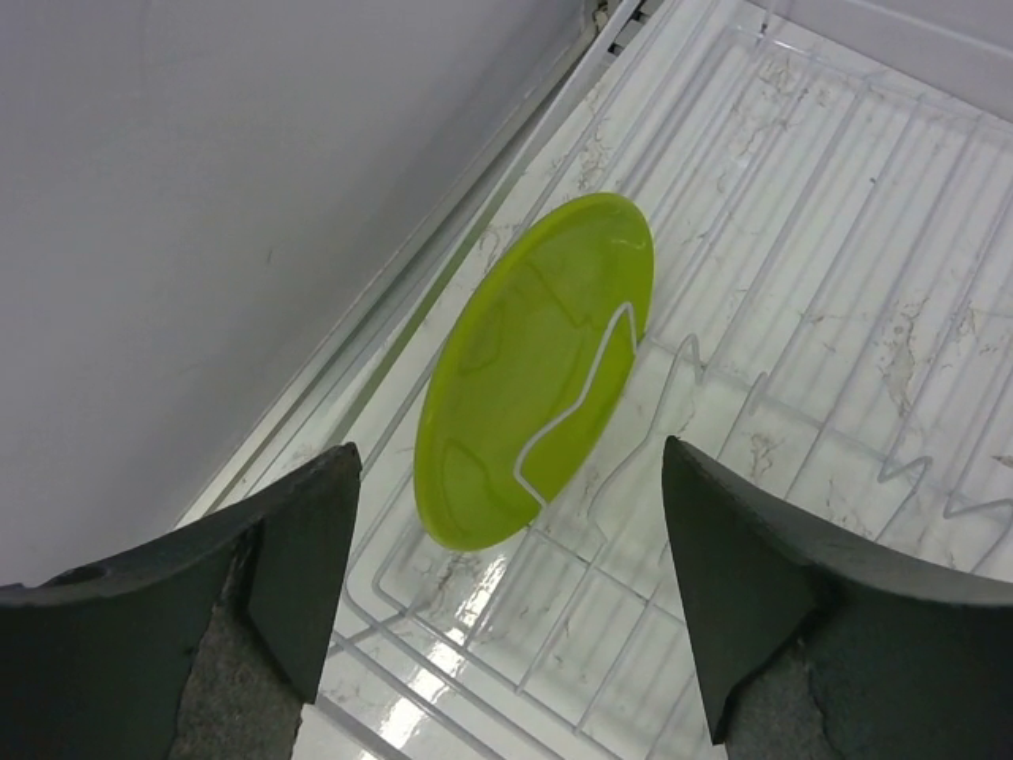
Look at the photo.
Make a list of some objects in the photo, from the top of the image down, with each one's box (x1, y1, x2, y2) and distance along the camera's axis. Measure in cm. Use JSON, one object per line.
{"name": "white wire dish rack", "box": [320, 0, 1013, 760], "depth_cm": 31.8}
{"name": "green plate", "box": [415, 193, 654, 551], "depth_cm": 21.4}

